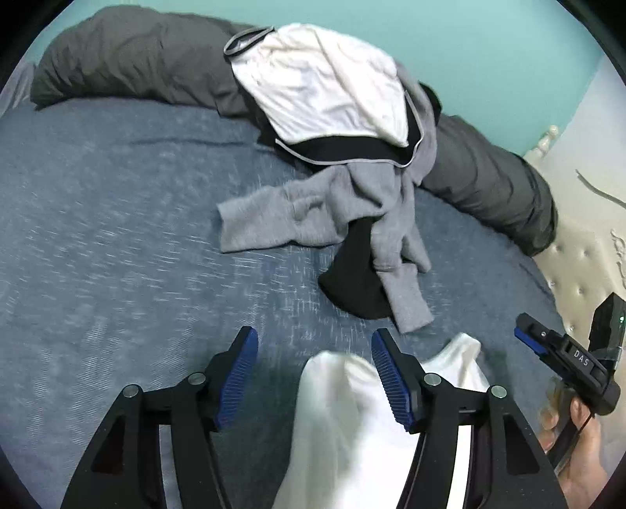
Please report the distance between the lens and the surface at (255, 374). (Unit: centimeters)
16 centimeters

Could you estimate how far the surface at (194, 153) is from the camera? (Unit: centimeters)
27 centimeters

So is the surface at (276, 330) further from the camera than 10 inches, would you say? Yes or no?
no

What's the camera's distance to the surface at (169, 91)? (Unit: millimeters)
293 millimeters

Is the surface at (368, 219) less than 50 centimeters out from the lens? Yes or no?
yes

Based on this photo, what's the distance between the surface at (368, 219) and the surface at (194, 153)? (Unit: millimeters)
239 millimeters

